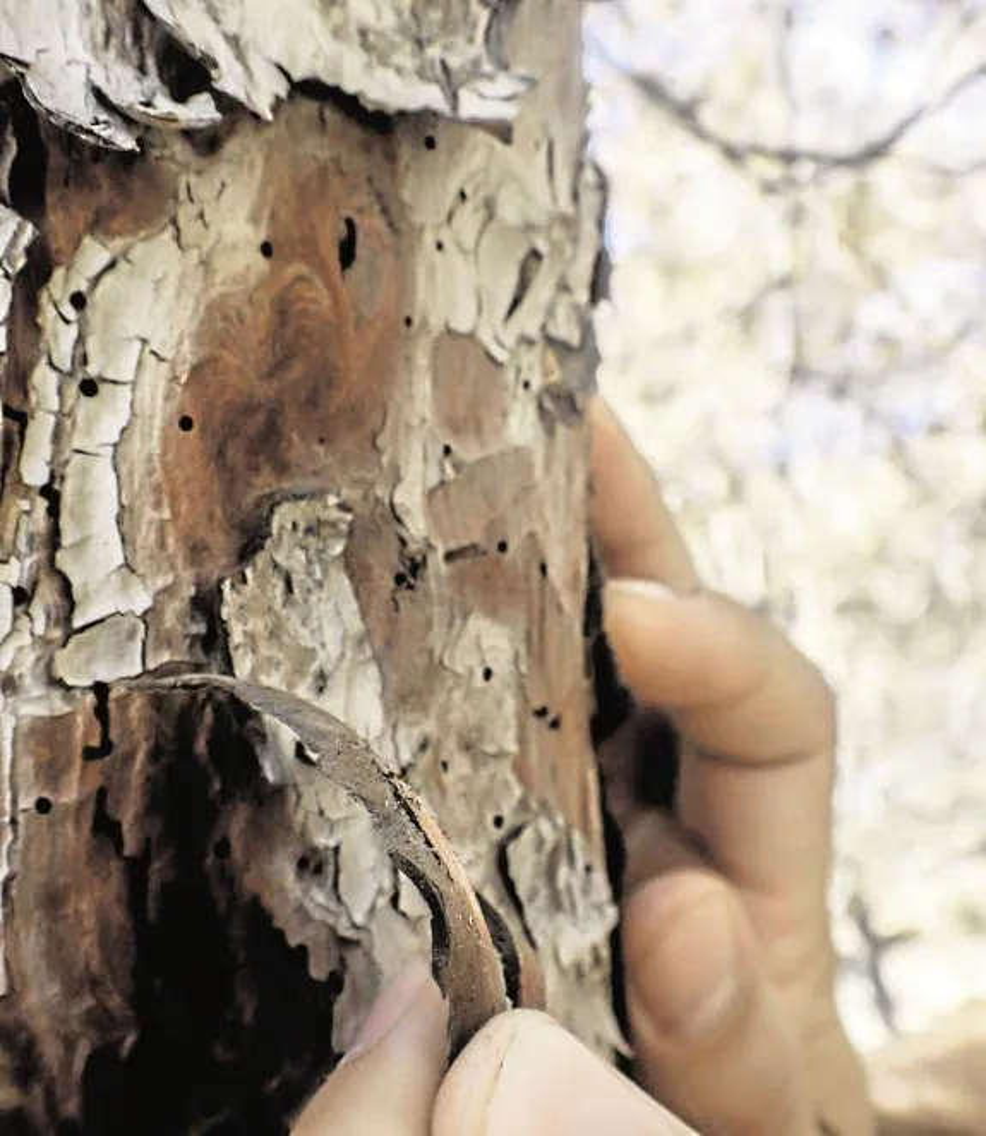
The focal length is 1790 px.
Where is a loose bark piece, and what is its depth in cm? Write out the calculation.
Pixel: (402, 843)
Opposite edges: (223, 675), (529, 997)
Apparent span = sqrt((529 - 223)^2 + (997 - 675)^2) = 444 px
Real span: about 4.7 cm
Distance = focal length * real span / apparent span = 1790 * 4.7 / 444 = 18.9 cm
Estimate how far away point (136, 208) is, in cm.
20.1
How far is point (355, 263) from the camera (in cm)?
22.0
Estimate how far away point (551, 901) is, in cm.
24.6
